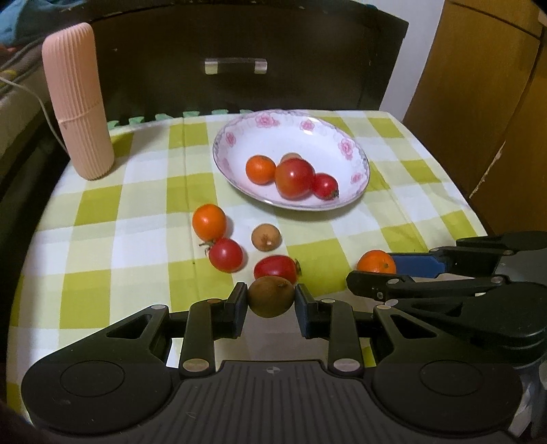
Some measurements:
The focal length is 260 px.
camera range gap point (368, 157) over point (166, 179): 74 millimeters
farther target (point (436, 133), point (438, 238)): Point (436, 133)
extra depth of point (135, 241) over point (186, 330): 138 millimeters
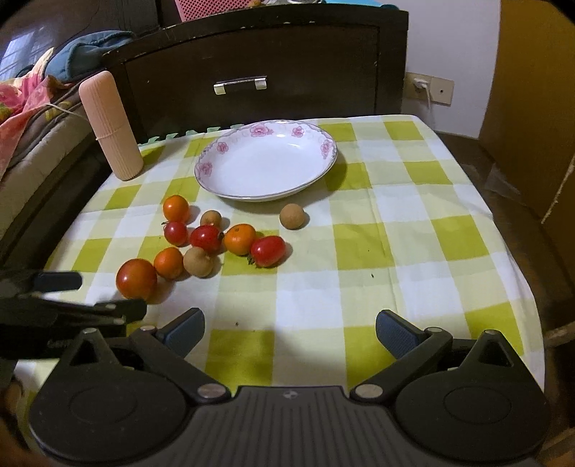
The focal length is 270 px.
camera range gap point (449, 98) over point (197, 199): 338 millimeters
farther target (point (429, 410), point (80, 226)): Point (80, 226)
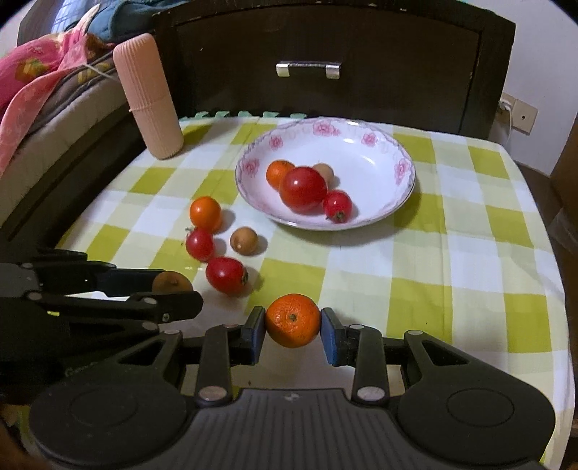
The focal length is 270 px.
farther target (point (175, 64), point (315, 240)): Point (175, 64)
